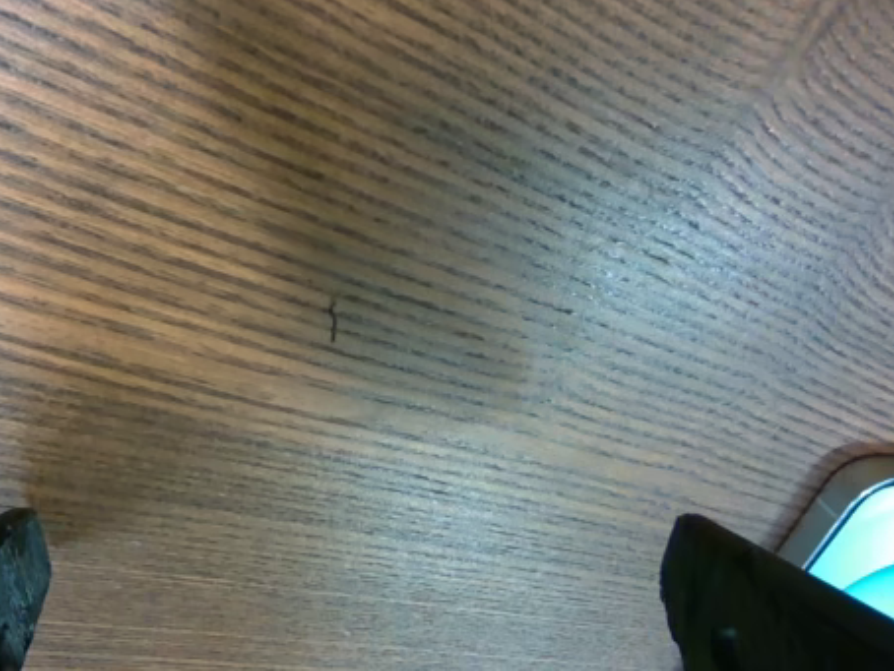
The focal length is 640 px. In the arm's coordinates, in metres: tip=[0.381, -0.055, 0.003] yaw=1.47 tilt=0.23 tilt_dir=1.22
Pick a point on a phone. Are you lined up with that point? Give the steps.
Phone: pixel (891, 540)
Where the gripper would land: (340, 476)
Error right in the picture ≈ 0.126 m
Error up in the picture ≈ -0.036 m
Picture right, in the arm's axes = (cos(yaw), sin(yaw)) = (cos(1.47), sin(1.47)) = (0.101, 0.995)
Picture up, in the arm's axes = (-sin(yaw), cos(yaw)) = (-0.995, 0.101)
Move = error right × picture right + error up × picture up = 0.126 × (0.101, 0.995) + (-0.036) × (-0.995, 0.101) = (0.049, 0.122) m
Goal = tip + move = (0.381, -0.055) + (0.049, 0.122) = (0.430, 0.067) m
Distance to move = √(0.049² + 0.122²) = 0.131 m
Lined up (within 0.02 m)? 0.131 ≥ 0.02, so no
